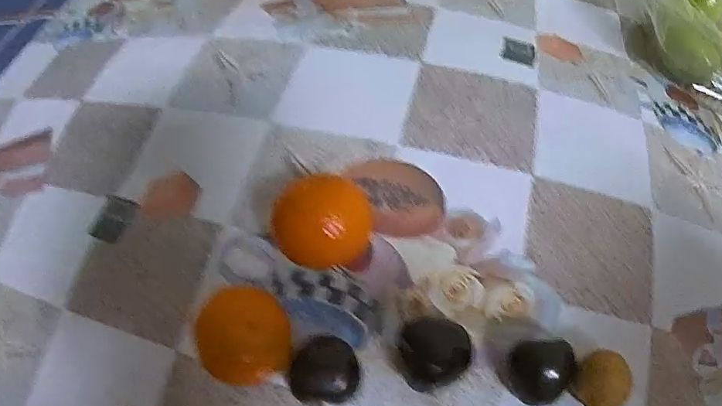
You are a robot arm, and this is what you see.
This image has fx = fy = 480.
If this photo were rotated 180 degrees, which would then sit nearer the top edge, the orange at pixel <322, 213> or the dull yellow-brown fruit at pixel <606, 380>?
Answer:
The dull yellow-brown fruit
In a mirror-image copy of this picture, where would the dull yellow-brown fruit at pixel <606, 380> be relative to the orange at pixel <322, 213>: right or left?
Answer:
Left
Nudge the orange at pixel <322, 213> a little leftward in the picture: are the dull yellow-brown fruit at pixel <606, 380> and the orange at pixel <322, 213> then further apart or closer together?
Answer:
Further apart
